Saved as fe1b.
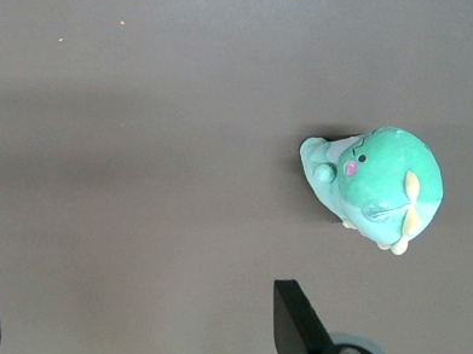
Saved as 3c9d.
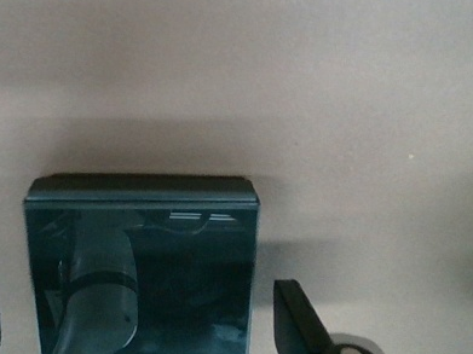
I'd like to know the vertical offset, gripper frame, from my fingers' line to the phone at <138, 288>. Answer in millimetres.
Up 9mm
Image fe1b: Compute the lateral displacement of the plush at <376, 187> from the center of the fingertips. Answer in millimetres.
Right 225mm
